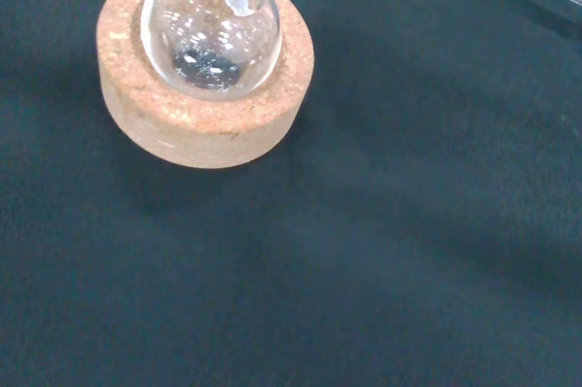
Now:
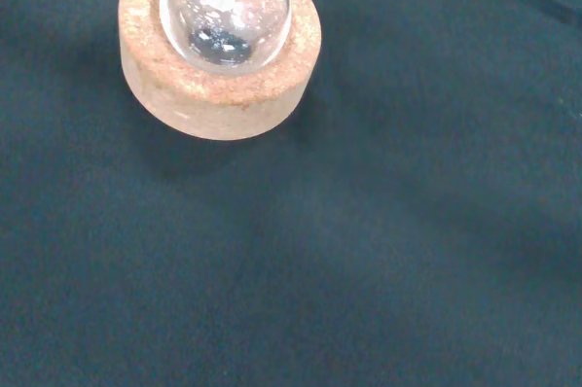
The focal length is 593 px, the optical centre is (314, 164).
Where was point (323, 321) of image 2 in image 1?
[321, 362]
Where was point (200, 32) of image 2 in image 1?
[185, 55]
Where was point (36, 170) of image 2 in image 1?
[10, 206]
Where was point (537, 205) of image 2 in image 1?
[542, 229]
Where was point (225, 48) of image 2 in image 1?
[212, 71]
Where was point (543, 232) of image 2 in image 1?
[549, 258]
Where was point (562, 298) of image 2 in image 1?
[571, 327]
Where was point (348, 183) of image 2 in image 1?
[345, 210]
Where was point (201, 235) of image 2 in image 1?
[189, 272]
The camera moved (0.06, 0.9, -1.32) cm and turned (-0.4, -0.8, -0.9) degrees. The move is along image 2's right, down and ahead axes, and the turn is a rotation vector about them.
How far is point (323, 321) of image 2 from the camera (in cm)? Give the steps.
Same point in image 1: (321, 362)
Lens distortion: small
With the camera's turn undone = (321, 362) rotated by (0.4, 0.8, 0.9) degrees = (326, 358)
Shift in y = 358 - 321 = 37 px
Pixels from centre = 358 - 164 = 194 px
Depth = (focal length * move down - pixels from centre * move ahead) / shift = (593 * 0.9 - 194 * (-1.32)) / 37 = (533.7 - (-256.08)) / 37 = 789.78 / 37 = 21.3 cm
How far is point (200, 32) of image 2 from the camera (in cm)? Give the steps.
Same point in image 1: (185, 55)
Lens distortion: small
With the camera's turn undone = (185, 55) rotated by (0.4, 0.8, 0.9) degrees = (195, 49)
Shift in y = 49 - 32 = 17 px
Pixels from centre = 49 - 164 = -115 px
Depth = (focal length * move down - pixels from centre * move ahead) / shift = (593 * 0.9 - (-115) * (-1.32)) / 17 = (533.7 - 151.8) / 17 = 381.9 / 17 = 22.5 cm
